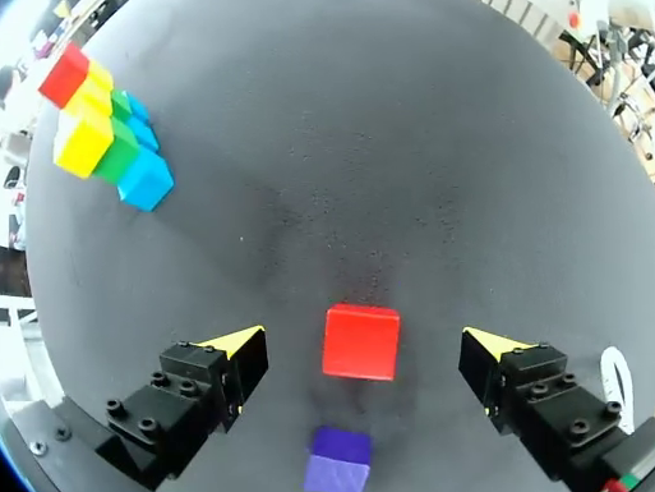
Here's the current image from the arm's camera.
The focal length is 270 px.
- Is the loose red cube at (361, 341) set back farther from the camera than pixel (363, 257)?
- no
